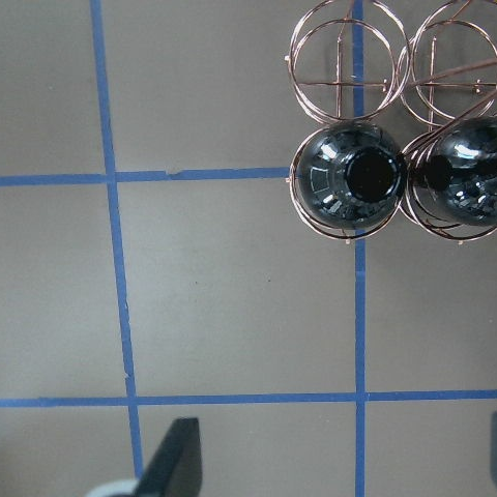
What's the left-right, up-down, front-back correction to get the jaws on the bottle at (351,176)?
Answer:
0.3 inches right, 3.4 inches up, 2.5 inches forward
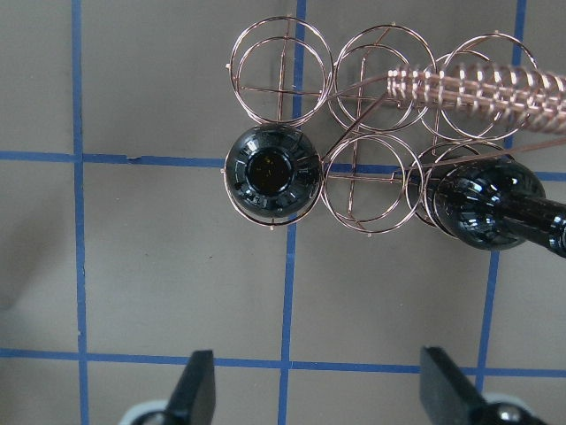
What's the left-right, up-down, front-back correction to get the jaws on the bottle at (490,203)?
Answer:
5.2 inches right, 2.1 inches up, 5.2 inches forward
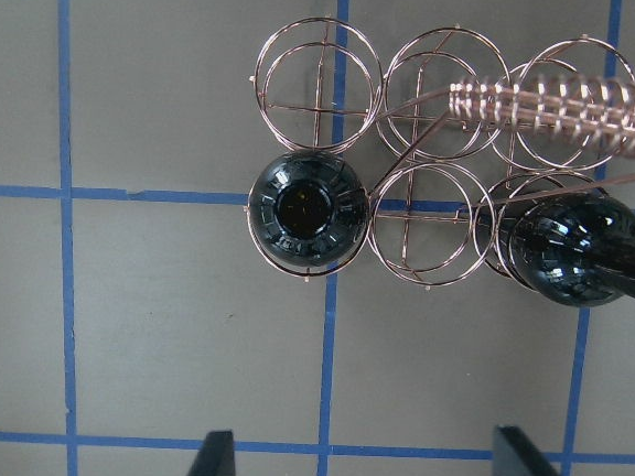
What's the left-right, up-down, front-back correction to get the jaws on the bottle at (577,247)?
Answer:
5.2 inches right, 2.1 inches up, 5.3 inches forward
